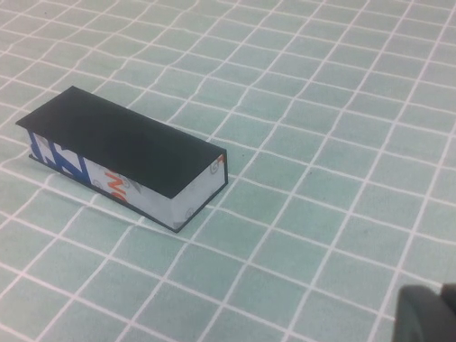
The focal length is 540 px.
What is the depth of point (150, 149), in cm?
42.7
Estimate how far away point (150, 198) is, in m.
0.403
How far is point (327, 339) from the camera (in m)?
0.342
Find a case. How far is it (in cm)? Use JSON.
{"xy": [123, 159], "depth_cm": 42.0}
